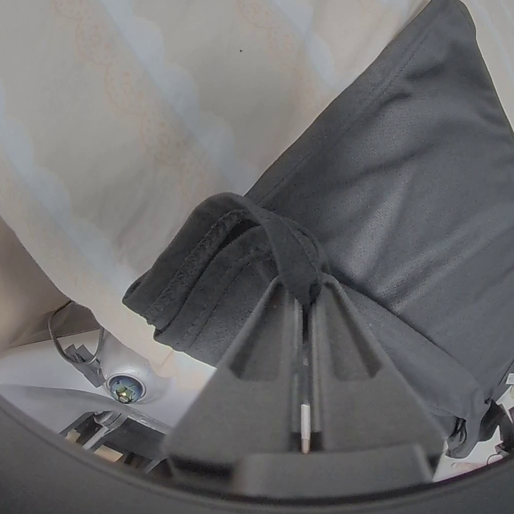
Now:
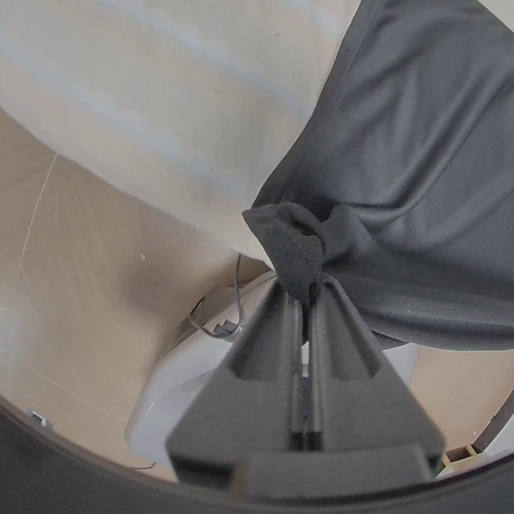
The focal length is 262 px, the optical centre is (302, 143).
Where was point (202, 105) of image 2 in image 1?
[83, 110]
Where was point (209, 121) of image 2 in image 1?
[82, 140]
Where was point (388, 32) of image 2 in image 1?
[395, 111]
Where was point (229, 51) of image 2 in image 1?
[159, 44]
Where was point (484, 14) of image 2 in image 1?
[502, 128]
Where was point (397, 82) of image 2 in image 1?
[381, 184]
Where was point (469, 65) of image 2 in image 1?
[469, 185]
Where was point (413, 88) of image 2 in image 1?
[397, 198]
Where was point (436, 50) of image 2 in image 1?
[441, 155]
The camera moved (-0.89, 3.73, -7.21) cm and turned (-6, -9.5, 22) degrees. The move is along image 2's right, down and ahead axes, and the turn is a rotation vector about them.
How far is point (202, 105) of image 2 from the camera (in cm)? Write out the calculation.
Match in image 1: (83, 110)
Lens distortion: too large to triangulate
Estimated depth ≈ 18.2 cm
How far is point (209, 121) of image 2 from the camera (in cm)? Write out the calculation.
Match in image 1: (82, 140)
Lens distortion: too large to triangulate
Estimated depth ≈ 18.3 cm
